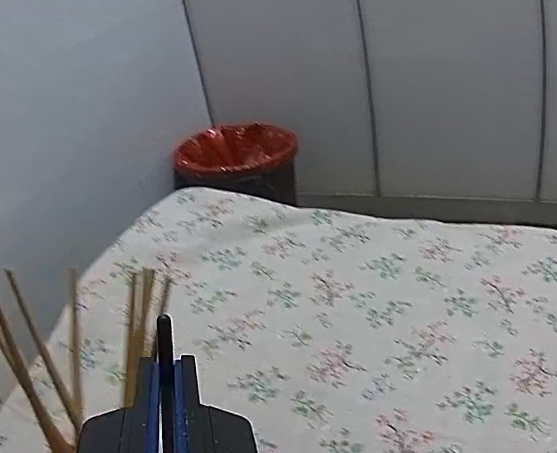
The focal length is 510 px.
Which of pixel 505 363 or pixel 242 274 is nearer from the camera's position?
pixel 505 363

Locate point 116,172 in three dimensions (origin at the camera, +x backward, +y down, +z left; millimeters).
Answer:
(-883, -99, 287)

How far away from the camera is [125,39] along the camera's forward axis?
2.925 ft

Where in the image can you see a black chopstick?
[165, 341]

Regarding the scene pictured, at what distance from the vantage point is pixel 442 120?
1086mm

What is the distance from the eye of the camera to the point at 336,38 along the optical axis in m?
1.056

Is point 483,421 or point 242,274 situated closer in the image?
point 483,421

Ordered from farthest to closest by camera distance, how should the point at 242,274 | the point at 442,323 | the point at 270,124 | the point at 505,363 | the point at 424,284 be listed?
1. the point at 270,124
2. the point at 242,274
3. the point at 424,284
4. the point at 442,323
5. the point at 505,363

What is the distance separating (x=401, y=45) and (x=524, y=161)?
380mm

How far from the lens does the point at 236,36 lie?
3.639 feet

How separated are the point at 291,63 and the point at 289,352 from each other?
0.779 m

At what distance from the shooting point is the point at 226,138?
1141 millimetres

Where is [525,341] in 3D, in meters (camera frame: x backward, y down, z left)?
(-0.467, 0.109, -0.254)

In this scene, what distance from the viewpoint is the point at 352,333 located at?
0.516 m

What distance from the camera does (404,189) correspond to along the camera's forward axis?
1.200m

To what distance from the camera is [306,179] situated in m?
1.257

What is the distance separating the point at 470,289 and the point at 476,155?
65.1 centimetres

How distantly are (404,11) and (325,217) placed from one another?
1.826 ft
